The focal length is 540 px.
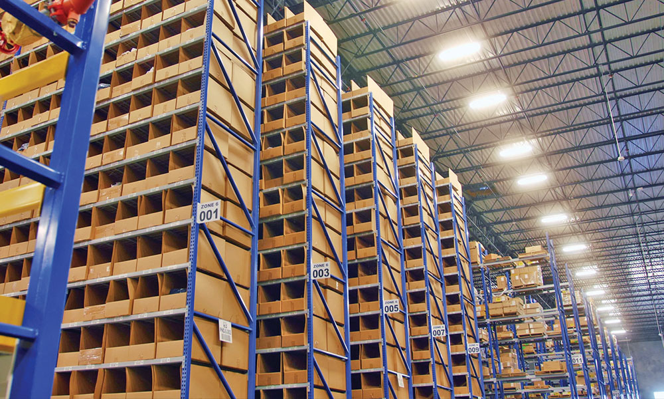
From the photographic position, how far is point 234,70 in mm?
7469

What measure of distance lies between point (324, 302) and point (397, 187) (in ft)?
16.6

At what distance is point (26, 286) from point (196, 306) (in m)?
2.81

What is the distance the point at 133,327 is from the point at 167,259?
33.0 inches

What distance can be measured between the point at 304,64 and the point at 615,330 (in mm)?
50569

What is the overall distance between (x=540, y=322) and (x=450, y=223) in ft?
14.3

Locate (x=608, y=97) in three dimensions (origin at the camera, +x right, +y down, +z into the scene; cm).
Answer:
(991, -365, 1939)

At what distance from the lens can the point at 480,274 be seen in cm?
1877

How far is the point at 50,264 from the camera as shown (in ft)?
7.36

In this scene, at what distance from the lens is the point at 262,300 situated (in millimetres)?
8219

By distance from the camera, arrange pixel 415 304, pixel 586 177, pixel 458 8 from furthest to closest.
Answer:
pixel 586 177, pixel 458 8, pixel 415 304

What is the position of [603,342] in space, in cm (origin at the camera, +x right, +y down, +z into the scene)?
(1331, 699, 2655)

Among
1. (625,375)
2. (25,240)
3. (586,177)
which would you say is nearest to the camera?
(25,240)

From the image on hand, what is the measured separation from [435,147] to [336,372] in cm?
1643

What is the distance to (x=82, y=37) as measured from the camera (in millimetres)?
2648

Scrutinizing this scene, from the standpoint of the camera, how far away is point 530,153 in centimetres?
2264

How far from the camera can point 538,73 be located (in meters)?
18.7

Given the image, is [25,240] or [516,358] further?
[516,358]

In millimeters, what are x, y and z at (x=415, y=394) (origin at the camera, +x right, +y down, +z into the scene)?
(1894, 4429, 12297)

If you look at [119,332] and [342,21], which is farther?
[342,21]

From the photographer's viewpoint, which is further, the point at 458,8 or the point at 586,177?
the point at 586,177

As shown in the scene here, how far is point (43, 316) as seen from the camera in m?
2.17

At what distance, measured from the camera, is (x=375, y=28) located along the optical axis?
17.1 m
